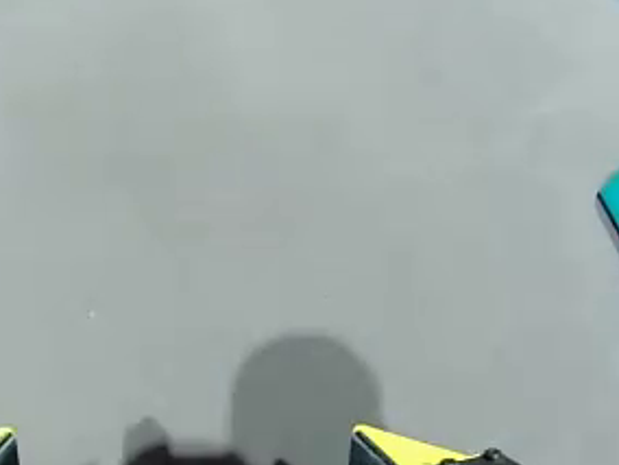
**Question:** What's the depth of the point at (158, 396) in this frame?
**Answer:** 20.5 cm

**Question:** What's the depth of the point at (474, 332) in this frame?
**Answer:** 24.6 cm

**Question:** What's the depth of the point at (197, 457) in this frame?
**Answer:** 19.6 cm

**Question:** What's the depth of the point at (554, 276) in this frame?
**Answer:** 27.1 cm

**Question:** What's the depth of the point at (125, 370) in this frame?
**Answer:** 20.8 cm

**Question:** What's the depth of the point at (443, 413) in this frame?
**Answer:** 22.4 cm

